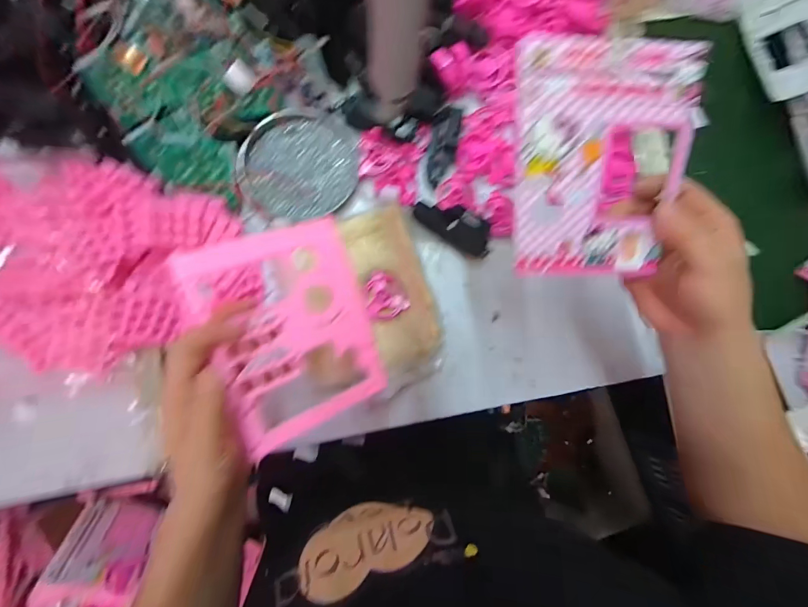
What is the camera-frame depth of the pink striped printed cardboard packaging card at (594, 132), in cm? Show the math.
Opposite edges: (614, 38), (614, 274)
True size across the view ≈ 15.3 cm
Size in the image = 274 - 38 = 236 px
Focal length ≈ 360 px
Distance = focal length · true size / size in the image = 360 · 15.3 / 236 = 23.3 cm
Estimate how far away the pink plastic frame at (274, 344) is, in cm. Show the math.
Opposite edges: (234, 238), (311, 429)
True size across the view ≈ 17.0 cm
Size in the image = √((311 - 234)² + (429 - 238)²) = 206 px
Distance = focal length · true size / size in the image = 360 · 17.0 / 206 = 29.7 cm
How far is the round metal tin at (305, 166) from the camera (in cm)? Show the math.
Opposite edges: (235, 166), (359, 166)
True size across the view ≈ 14.7 cm
Size in the image = 359 - 235 = 124 px
Distance = focal length · true size / size in the image = 360 · 14.7 / 124 = 42.7 cm
